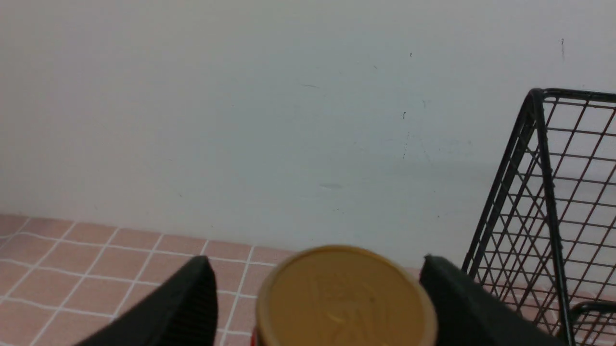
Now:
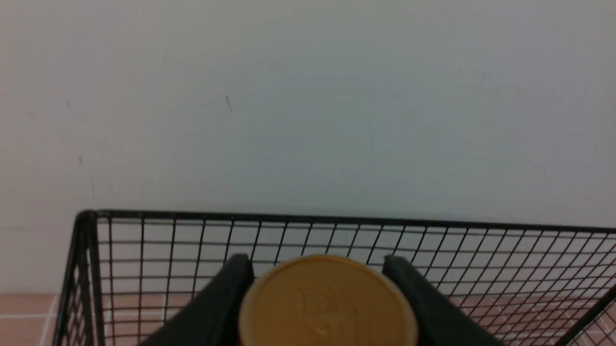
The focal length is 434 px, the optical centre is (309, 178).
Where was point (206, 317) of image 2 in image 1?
on the gripper
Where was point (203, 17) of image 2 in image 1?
out of view
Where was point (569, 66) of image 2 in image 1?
out of view
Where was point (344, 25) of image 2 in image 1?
out of view
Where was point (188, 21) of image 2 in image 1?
out of view
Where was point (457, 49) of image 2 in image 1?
out of view
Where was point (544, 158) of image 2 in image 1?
out of view
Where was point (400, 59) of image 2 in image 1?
out of view
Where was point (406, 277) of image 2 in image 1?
on the gripper
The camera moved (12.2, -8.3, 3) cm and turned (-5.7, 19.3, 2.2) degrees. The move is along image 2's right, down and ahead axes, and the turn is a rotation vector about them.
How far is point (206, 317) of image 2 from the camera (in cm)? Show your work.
Same point in image 1: it moves with the camera, so can't triangulate
Depth by eye ≈ 8.2 cm
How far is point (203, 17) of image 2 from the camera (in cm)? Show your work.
Same point in image 1: out of view, so can't triangulate
Depth by eye ≈ 26.8 cm
